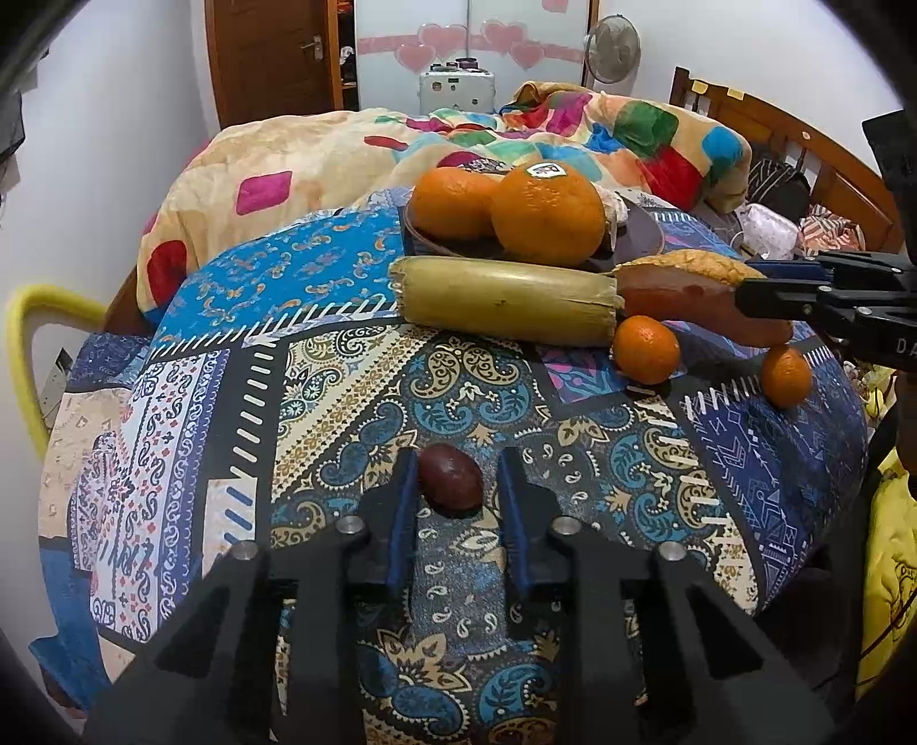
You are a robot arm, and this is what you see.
Test: the long yellow-green fruit width greater than 3in? Answer: No.
Give me the range from the camera to the patchwork cloth at pixel 259,177. Answer: Roughly 17.1in from the viewpoint.
Now determine: the long yellow-green fruit or the brown plate, which is farther from the camera? Answer: That would be the brown plate.
